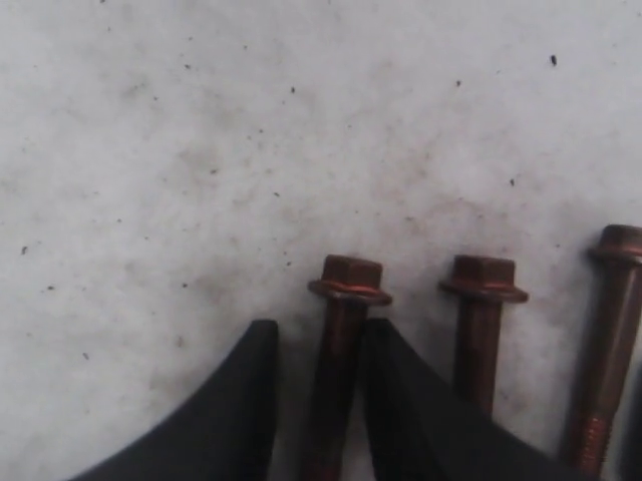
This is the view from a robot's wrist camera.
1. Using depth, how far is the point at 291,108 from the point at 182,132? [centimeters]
About 2.8 centimetres, straight-line.
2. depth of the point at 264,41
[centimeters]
Its depth is about 12.7 centimetres.
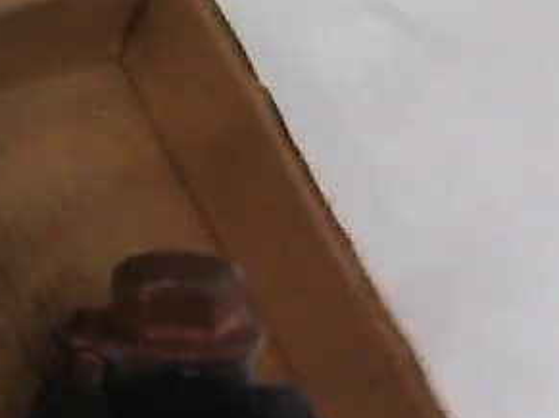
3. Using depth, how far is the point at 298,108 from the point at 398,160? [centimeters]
About 3.4 centimetres, straight-line.
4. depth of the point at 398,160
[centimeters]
Its depth is about 28.2 centimetres.
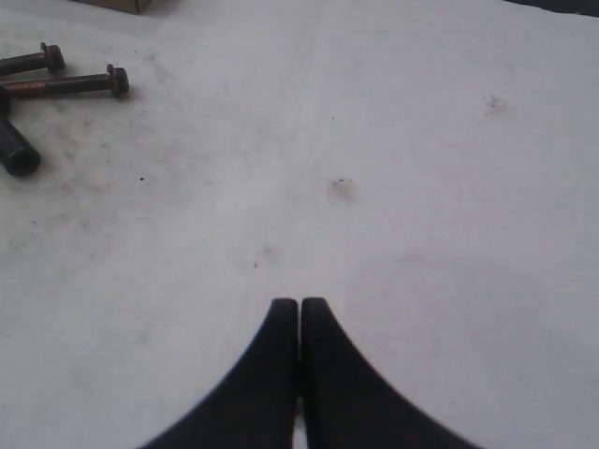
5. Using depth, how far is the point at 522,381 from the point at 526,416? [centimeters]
About 1.6 centimetres, straight-line.
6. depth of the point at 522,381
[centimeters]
Its depth is about 20.9 centimetres.
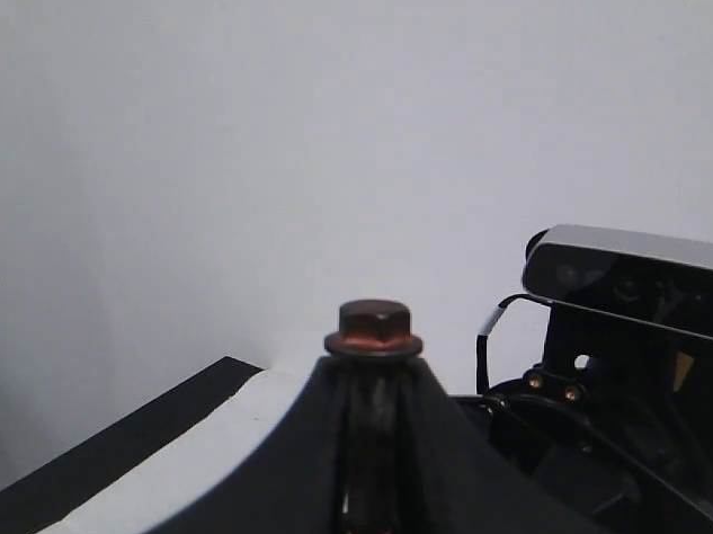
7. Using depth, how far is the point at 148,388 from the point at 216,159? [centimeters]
About 41.7 centimetres, straight-line.
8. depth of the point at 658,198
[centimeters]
Its depth is about 56.9 centimetres.
